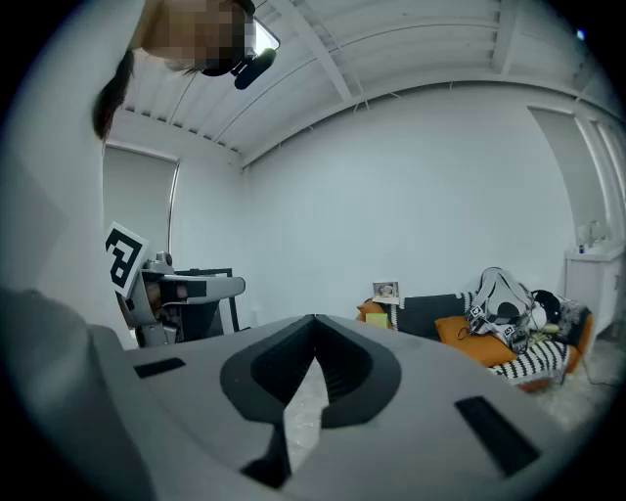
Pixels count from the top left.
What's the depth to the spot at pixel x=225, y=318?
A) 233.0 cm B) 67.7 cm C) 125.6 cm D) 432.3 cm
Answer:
C)
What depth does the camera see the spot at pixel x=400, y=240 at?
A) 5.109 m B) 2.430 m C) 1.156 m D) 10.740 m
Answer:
C)
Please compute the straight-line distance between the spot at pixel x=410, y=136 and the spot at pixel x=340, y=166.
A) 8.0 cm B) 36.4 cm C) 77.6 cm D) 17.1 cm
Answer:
C)
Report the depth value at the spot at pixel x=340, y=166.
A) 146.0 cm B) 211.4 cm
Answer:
A)
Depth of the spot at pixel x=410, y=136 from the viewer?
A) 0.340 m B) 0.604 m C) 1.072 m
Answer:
C)
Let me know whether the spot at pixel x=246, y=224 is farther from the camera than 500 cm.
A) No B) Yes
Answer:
A)
